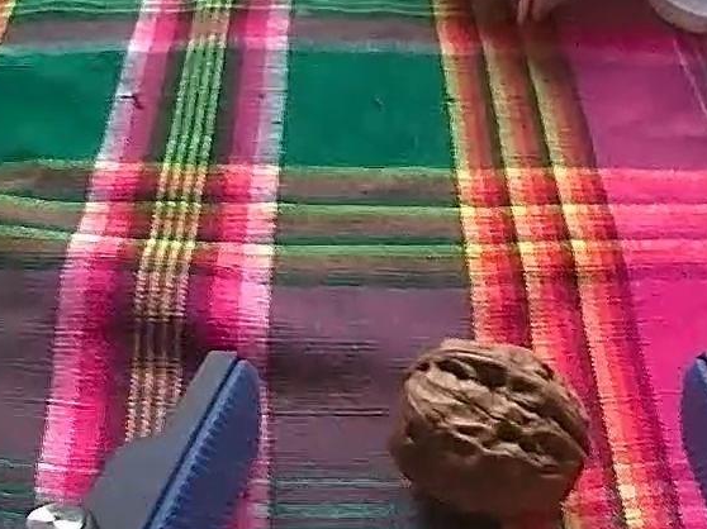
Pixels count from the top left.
> gripper aperture needed for the brown walnut at pixel (487, 432)? Use a full sentence.
The width of the brown walnut at pixel (487, 432) is 2.8 cm.
> I'd like the distance from the camera to the brown walnut at pixel (487, 432). Use a full sentence.
Seen from the camera, the brown walnut at pixel (487, 432) lies at a depth of 10.4 cm.
